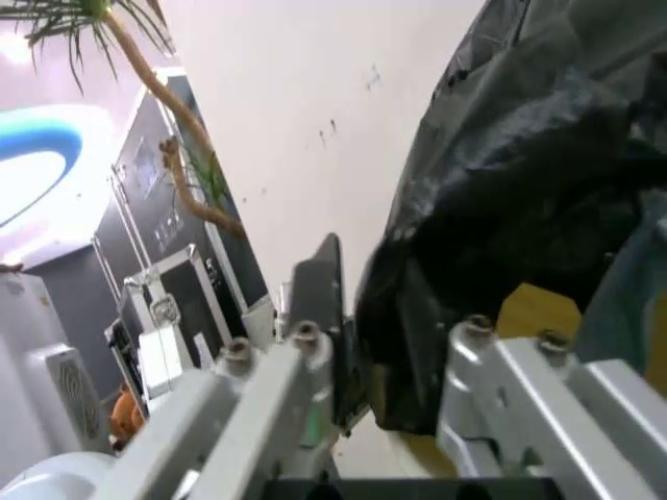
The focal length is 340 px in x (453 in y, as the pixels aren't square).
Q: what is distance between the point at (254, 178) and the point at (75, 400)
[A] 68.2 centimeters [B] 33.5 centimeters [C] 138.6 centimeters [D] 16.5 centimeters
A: C
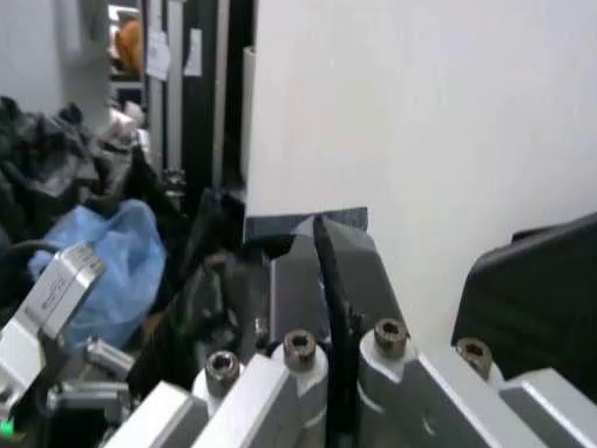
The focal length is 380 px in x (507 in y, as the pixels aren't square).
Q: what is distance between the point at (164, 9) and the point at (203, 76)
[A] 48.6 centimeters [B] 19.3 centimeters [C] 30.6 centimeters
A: B
